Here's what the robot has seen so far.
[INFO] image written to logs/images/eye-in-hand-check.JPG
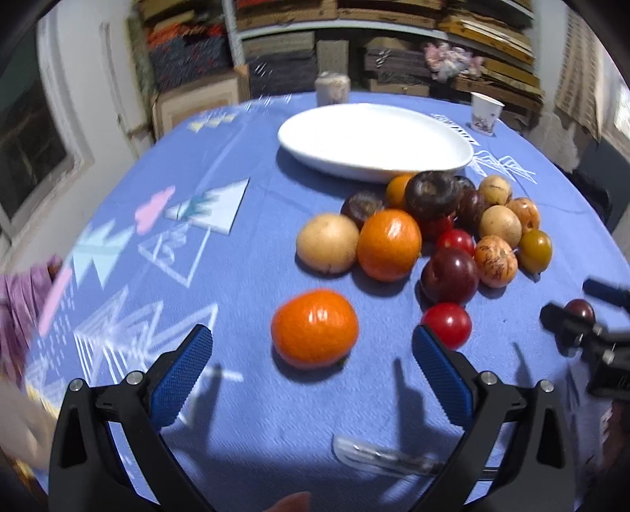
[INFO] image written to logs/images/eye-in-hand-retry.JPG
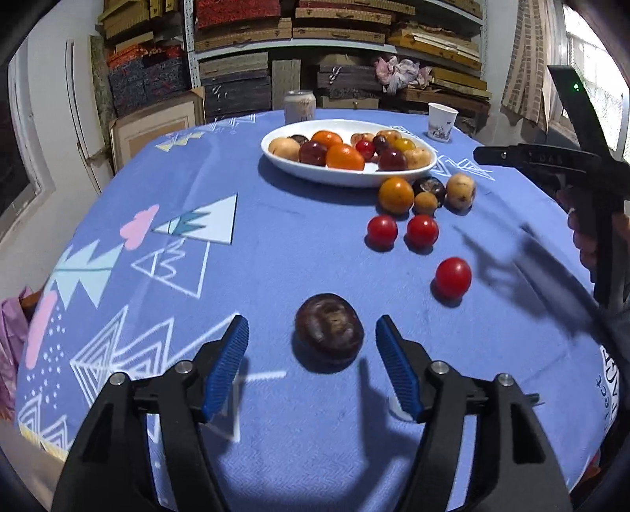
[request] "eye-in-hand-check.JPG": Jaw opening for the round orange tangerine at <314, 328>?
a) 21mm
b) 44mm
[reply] b
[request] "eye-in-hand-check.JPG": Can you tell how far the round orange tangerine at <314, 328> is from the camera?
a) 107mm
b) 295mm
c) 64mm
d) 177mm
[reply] a
